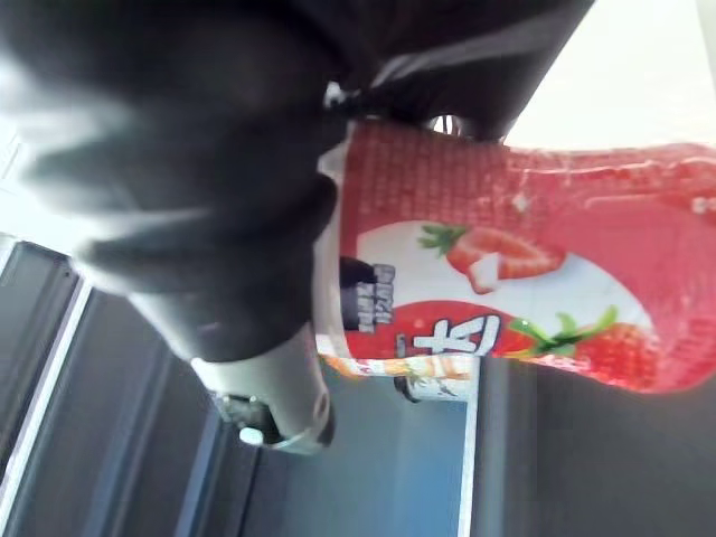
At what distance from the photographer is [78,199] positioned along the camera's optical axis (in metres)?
0.05

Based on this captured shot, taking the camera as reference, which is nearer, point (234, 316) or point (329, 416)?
point (234, 316)

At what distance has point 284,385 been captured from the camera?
80 mm

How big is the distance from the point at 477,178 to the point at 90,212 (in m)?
0.07

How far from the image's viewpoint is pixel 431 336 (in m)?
0.08

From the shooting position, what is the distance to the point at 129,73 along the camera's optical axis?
40 millimetres

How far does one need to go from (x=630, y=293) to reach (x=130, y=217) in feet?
0.31

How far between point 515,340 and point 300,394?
0.05 m

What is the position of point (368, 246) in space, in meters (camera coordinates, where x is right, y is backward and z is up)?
(0.004, -0.074, 0.008)

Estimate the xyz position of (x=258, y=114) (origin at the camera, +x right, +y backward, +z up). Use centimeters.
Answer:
(-1.3, -4.8, 2.4)

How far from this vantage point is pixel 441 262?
0.07 metres

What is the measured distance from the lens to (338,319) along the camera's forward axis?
0.08m

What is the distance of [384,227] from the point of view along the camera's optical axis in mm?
74

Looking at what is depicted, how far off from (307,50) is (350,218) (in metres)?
0.03

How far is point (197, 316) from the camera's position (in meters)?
0.07

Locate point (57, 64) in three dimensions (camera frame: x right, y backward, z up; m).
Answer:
(-0.034, -0.039, 0.025)

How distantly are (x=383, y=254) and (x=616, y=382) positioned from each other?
0.07 meters

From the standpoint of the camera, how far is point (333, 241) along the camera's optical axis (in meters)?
0.07

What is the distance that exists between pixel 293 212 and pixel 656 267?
7.3cm
